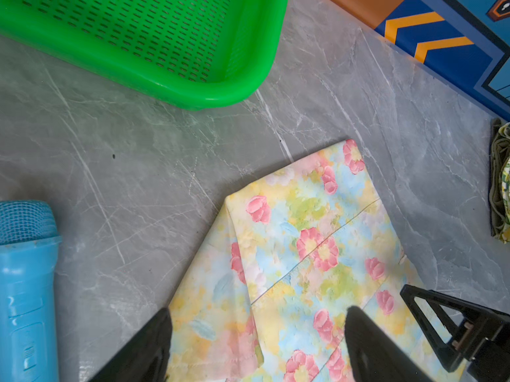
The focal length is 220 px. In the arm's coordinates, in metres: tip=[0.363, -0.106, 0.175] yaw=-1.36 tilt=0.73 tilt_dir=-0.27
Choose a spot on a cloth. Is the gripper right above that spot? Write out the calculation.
Cloth: at (300, 254)
Going straight down, the gripper lands at: (208, 269)
Gap right in the image ≈ 0.117 m
Gap up in the image ≈ 0.009 m
Image right, in the arm's axes = (cos(yaw), sin(yaw)) = (cos(-1.36), sin(-1.36)) = (0.209, -0.978)
Image up, in the arm's axes = (-sin(yaw), cos(yaw)) = (0.978, 0.209)
Move = gap right × image right + gap up × image up = 0.117 × (0.209, -0.978) + 0.009 × (0.978, 0.209) = (0.033, -0.113) m
New position = tip + move = (0.363, -0.106) + (0.033, -0.113) = (0.396, -0.219) m
Length of the move = √(0.033² + (-0.113)²) = 0.118 m
Lined up (within 0.02 m)? 0.118 ≥ 0.02, so no
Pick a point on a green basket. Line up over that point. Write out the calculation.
Green basket: at (188, 51)
Going straight down, the gripper lands at: (208, 269)
Gap right in the image ≈ -0.030 m
Gap up in the image ≈ 0.227 m
Image right, in the arm's axes = (cos(yaw), sin(yaw)) = (cos(-1.36), sin(-1.36)) = (0.209, -0.978)
Image up, in the arm's axes = (-sin(yaw), cos(yaw)) = (0.978, 0.209)
Move = gap right × image right + gap up × image up = -0.030 × (0.209, -0.978) + 0.227 × (0.978, 0.209) = (0.216, 0.077) m
New position = tip + move = (0.363, -0.106) + (0.216, 0.077) = (0.579, -0.029) m
Length of the move = √(0.216² + 0.077²) = 0.229 m
Lined up to begin with (within 0.02 m)? 0.229 ≥ 0.02, so no
